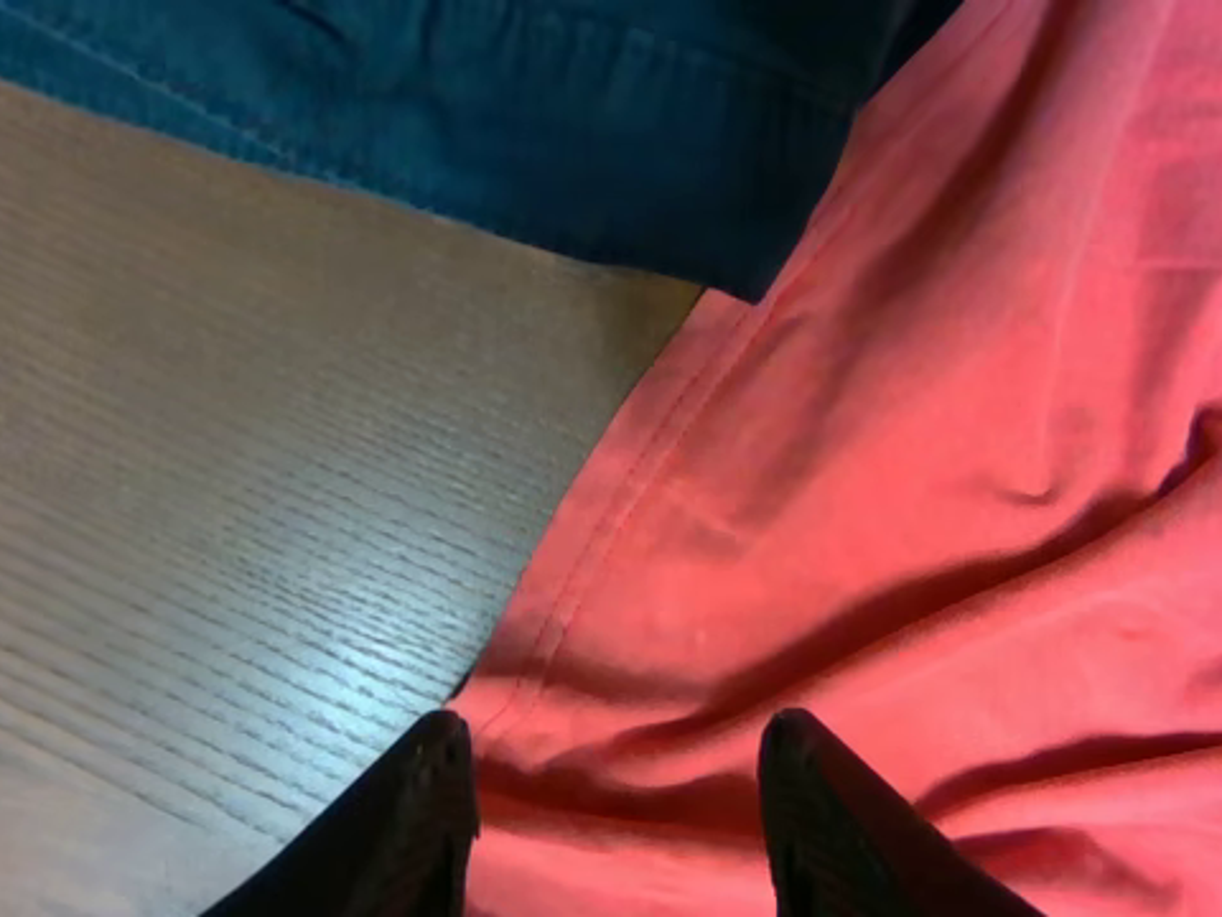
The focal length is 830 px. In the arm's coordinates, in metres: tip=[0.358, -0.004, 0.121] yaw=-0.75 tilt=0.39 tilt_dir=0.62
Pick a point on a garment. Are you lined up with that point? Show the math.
Garment: pixel (996, 508)
Going straight down, the gripper lands at: (577, 545)
Offset right in the image ≈ 0.116 m
Offset up in the image ≈ 0.011 m
Image right, in the arm's axes = (cos(yaw), sin(yaw)) = (cos(-0.75), sin(-0.75)) = (0.732, -0.682)
Image up, in the arm's axes = (-sin(yaw), cos(yaw)) = (0.682, 0.732)
Move = offset right · image right + offset up · image up = 0.116 · (0.732, -0.682) + 0.011 · (0.682, 0.732) = (0.092, -0.071) m
New position = tip + move = (0.358, -0.004) + (0.092, -0.071) = (0.450, -0.075) m
Length of the move = √(0.092² + (-0.071)²) = 0.116 m
Lined up (within 0.02 m)? 0.116 ≥ 0.02, so no
